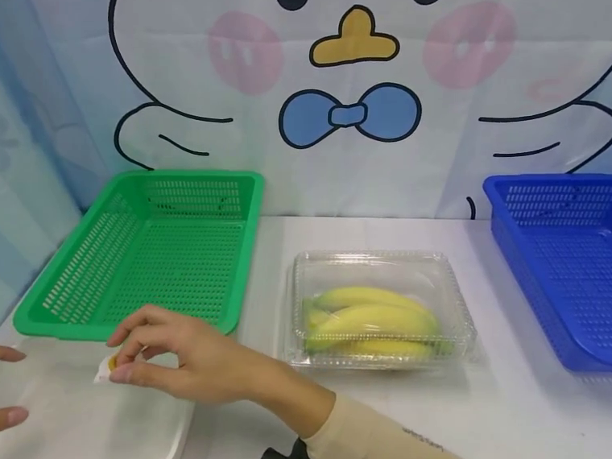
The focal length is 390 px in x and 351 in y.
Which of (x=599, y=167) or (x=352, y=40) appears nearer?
(x=352, y=40)

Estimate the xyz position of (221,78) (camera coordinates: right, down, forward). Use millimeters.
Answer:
(-124, -246, 561)

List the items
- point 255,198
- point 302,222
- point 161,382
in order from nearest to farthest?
point 161,382
point 255,198
point 302,222

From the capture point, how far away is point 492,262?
0.645 m

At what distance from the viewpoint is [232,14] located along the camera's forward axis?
0.492 m

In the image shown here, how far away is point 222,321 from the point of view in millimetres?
441

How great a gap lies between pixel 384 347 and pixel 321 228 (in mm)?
291

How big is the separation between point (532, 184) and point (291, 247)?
0.404 metres

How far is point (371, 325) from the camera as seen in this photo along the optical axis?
48.9 centimetres

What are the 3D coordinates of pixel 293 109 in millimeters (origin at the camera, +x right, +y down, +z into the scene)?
(-20, -199, 581)

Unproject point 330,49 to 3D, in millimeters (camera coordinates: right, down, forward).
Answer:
(33, -269, 522)

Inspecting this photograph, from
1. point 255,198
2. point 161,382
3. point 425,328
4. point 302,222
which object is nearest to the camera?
point 161,382

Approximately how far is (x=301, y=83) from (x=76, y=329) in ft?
1.573

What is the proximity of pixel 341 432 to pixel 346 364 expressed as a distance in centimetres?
14.4

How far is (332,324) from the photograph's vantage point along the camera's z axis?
0.478 meters

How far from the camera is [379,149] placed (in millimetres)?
644

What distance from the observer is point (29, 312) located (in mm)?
447

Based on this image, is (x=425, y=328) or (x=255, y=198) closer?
(x=425, y=328)

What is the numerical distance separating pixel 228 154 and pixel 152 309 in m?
0.352

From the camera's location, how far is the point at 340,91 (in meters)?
0.572

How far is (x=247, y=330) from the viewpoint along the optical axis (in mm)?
550

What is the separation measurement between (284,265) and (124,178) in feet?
1.038

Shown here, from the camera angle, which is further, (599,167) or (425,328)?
(599,167)
